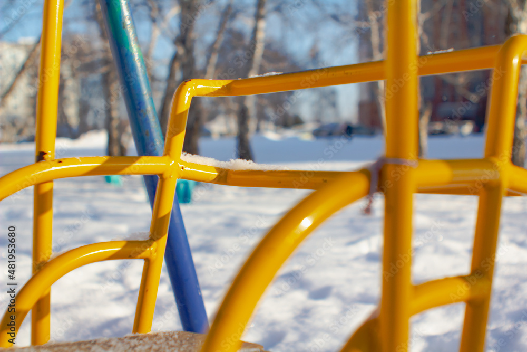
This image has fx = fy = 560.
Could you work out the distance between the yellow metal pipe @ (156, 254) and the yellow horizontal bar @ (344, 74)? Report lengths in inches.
13.9 inches.
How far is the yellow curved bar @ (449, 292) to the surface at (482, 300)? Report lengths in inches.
1.5 inches.
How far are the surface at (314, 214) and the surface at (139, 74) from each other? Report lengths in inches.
20.6 inches.
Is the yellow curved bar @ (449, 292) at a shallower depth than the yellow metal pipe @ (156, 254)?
Yes.
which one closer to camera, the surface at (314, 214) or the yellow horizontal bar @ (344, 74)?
The surface at (314, 214).
